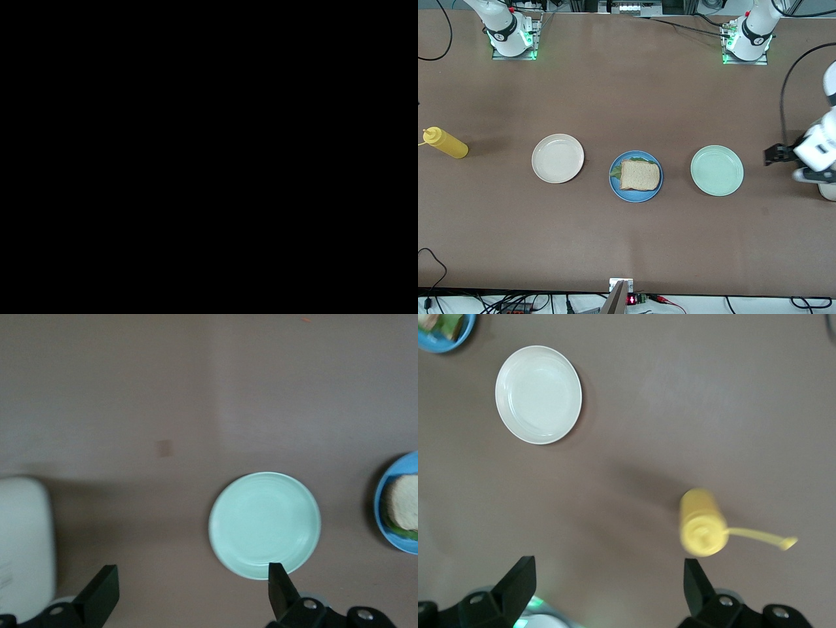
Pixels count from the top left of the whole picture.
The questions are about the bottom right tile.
From the hand's current position, the yellow squeeze bottle @ (703, 522) is to the right.
The forward distance from the fingertips along the approach axis to the yellow squeeze bottle @ (703, 522) is 190 millimeters.
